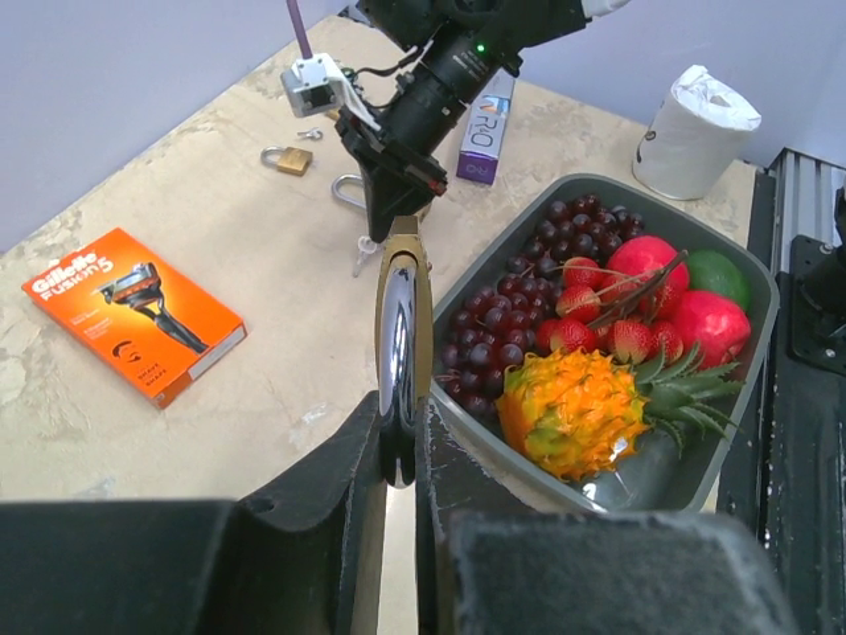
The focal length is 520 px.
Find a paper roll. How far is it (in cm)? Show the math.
Position in the image: (701, 128)
Endpoints: (657, 114), (728, 164)
Span in the image = √((728 − 657)² + (164 − 114)²) = 87 px
Real span ≈ 10.6 cm
Distance from the camera = focal length × real span / span in the image = 520 × 10.6 / 87 = 63.4 cm
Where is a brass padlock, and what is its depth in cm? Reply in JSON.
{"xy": [286, 159], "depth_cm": 61.0}
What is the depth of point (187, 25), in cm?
59.4
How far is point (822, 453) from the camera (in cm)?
47.1
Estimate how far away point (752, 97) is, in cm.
72.1
